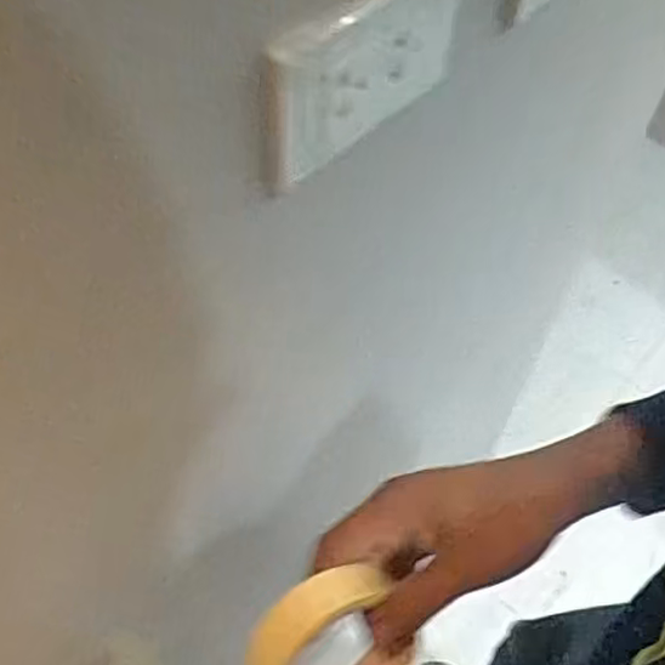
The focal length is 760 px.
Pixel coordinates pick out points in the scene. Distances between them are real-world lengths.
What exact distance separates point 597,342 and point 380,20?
1.856 metres

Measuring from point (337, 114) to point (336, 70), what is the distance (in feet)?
0.082

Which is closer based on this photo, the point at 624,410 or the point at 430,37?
the point at 430,37

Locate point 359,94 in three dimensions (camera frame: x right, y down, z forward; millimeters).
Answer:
(12, -105, 332)

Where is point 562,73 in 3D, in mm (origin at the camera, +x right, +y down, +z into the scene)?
(213, -240, 694)

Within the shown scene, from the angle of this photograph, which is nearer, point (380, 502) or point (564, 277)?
point (380, 502)

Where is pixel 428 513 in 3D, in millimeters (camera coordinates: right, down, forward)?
(50, 94, 394)

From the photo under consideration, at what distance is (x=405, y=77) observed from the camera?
1.158 feet

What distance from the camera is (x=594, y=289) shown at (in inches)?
78.05

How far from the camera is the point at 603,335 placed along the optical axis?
6.688ft

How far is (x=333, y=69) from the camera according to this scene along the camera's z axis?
0.305 metres

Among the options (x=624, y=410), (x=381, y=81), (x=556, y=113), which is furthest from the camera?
(x=556, y=113)

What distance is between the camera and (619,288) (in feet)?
6.658

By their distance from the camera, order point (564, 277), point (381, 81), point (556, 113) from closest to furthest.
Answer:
point (381, 81)
point (556, 113)
point (564, 277)

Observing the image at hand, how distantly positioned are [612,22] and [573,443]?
1.412 feet

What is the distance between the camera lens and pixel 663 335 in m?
2.119

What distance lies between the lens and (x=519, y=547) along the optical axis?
387 millimetres

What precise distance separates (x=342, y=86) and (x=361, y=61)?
13 mm

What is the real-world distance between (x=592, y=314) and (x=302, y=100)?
1.852m

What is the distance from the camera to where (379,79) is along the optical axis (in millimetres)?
337

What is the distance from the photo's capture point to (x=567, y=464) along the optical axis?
0.409 m

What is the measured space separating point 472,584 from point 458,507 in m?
0.038

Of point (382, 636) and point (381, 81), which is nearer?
point (381, 81)
